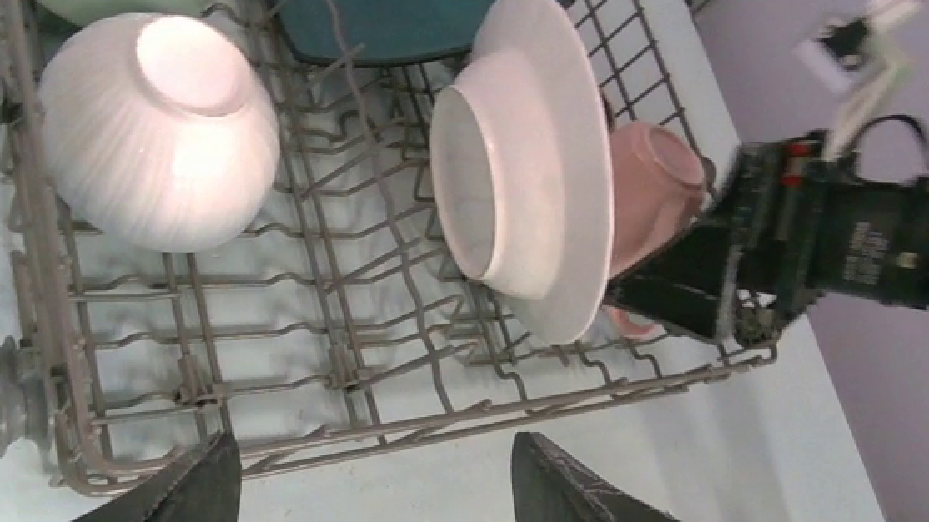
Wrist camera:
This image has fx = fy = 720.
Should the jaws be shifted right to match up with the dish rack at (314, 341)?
no
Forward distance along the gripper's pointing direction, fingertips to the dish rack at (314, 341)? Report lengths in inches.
roughly 7.0 inches
